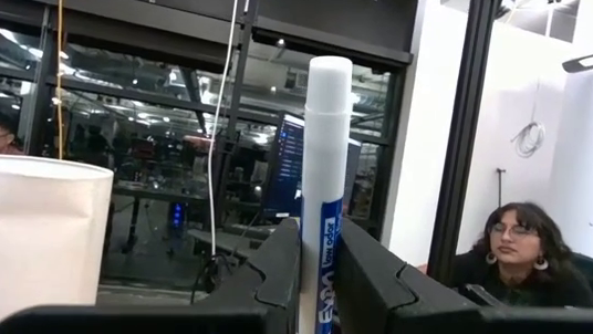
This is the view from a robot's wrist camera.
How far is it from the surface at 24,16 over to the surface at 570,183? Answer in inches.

Roughly 178.7 in.

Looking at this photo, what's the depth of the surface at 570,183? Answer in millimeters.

2815 mm or so.

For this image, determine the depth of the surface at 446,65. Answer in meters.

3.439 m or so.

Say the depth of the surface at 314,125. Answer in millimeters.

The surface at 314,125 sits about 84 mm away.

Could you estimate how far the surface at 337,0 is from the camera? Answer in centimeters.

Depth: 331.9 cm.

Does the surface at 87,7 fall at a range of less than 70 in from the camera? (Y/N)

N

